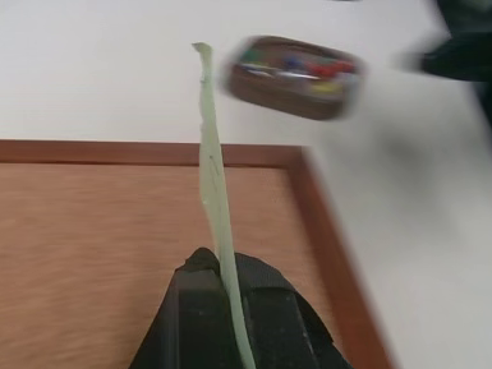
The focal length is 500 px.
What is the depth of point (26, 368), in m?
0.175
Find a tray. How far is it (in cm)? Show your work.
Pixel: (295, 78)
Edges: (231, 60), (356, 94)
Apparent span = sqrt((356 - 231)^2 + (94 - 60)^2) = 130 px
Physical span ≈ 8.7 cm
Distance = focal length * physical span / apparent span = 500 * 8.7 / 130 = 33.5 cm
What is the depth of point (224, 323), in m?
0.069
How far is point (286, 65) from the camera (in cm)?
34.4
